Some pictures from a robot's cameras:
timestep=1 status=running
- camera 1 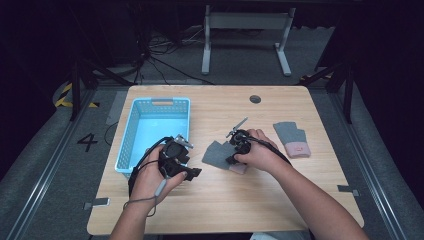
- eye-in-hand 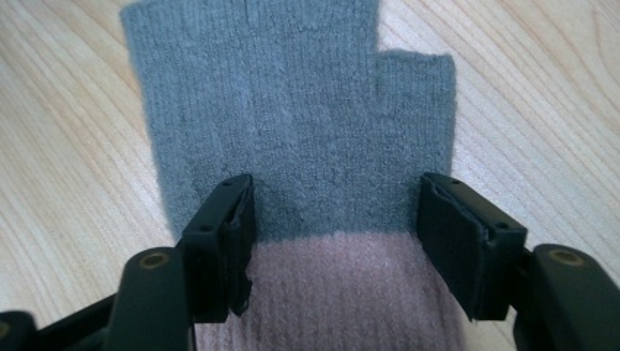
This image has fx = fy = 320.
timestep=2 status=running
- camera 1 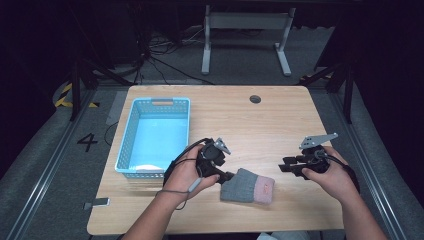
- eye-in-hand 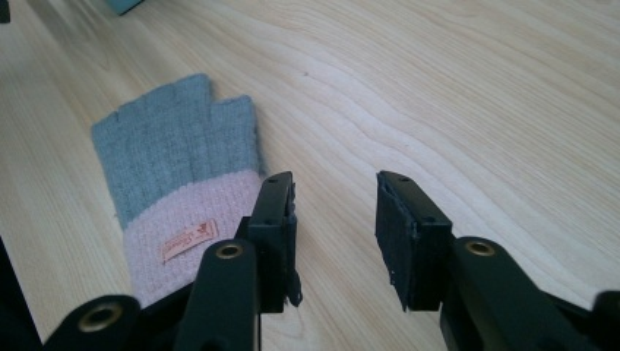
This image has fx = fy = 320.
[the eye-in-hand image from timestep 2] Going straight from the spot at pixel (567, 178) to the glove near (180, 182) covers twenty-two centimetres.
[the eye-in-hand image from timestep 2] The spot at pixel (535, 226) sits seventeen centimetres from the camera.
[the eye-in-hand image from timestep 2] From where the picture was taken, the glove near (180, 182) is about eighteen centimetres away.
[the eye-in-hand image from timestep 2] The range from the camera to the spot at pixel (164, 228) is sixteen centimetres.
